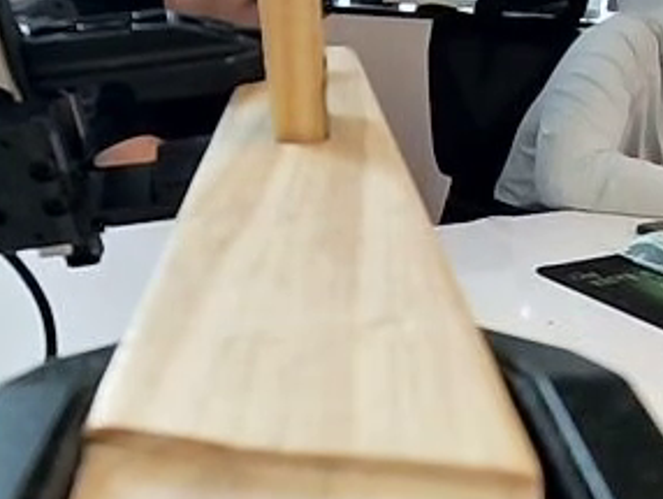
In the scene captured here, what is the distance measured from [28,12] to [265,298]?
0.151m

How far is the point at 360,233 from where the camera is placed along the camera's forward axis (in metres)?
0.105

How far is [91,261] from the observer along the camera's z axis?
0.656 feet

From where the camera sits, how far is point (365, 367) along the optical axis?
78 millimetres

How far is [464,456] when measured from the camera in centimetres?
6.8

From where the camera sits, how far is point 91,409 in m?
0.071

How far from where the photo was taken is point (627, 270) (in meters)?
0.832

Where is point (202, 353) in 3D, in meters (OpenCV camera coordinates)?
(-0.015, 0.012, 0.078)

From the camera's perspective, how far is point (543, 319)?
2.204 feet

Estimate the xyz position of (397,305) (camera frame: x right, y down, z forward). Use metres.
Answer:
(0.008, 0.007, 0.090)

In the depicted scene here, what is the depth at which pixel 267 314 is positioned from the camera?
0.283ft

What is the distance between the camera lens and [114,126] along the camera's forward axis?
0.203 meters

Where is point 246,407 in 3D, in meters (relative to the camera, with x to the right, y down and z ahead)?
(-0.009, 0.016, 0.071)
